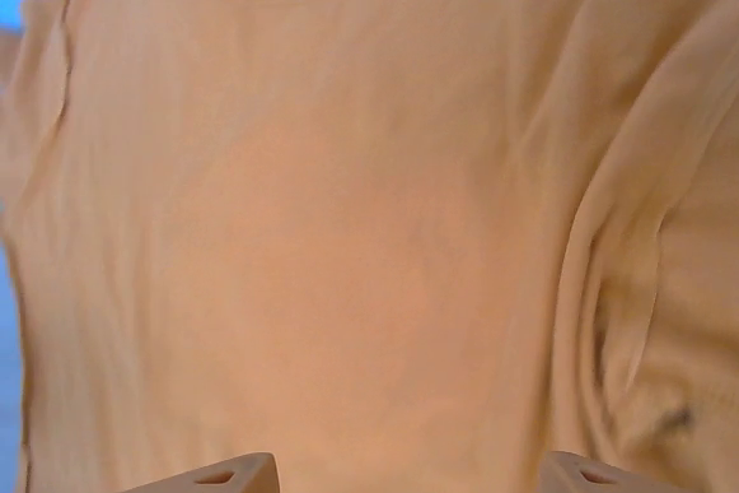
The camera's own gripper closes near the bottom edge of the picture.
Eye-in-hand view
How far ahead, along the approach direction, is the fabric at (x=356, y=247) from the gripper fingers? Measure in mm.

136

What's the left-right separation from the fingertips to the fabric at (x=356, y=247)? Measure in mm.

left by 23

